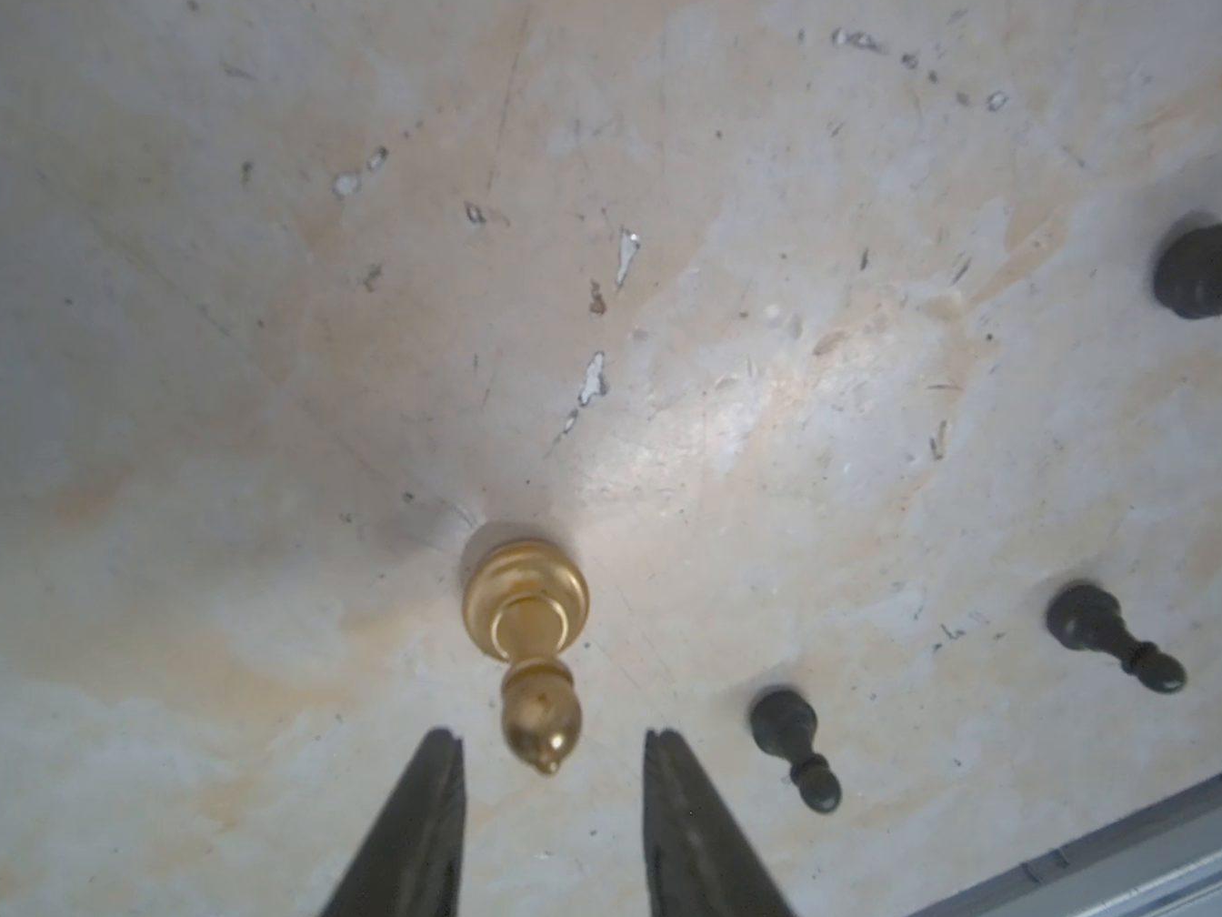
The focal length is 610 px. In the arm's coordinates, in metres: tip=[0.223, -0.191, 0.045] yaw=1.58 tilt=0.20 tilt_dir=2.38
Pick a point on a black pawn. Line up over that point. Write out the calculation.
Black pawn: pixel (785, 720)
Going straight down, the gripper lands at: (524, 694)
Offset right in the image ≈ 0.062 m
Offset up in the image ≈ -0.032 m
Image right, in the arm's axes = (cos(yaw), sin(yaw)) = (cos(1.58), sin(1.58)) = (-0.009, 1.000)
Image up, in the arm's axes = (-sin(yaw), cos(yaw)) = (-1.000, -0.009)
Move = offset right × image right + offset up × image up = 0.062 × (-0.009, 1.000) + (-0.032) × (-1.000, -0.009) = (0.031, 0.062) m
Target = tip + move = (0.223, -0.191) + (0.031, 0.062) = (0.254, -0.129) m
Length of the move = √(0.031² + 0.062²) = 0.069 m
Lined up before moving (within 0.02 m)? 0.069 ≥ 0.02, so no
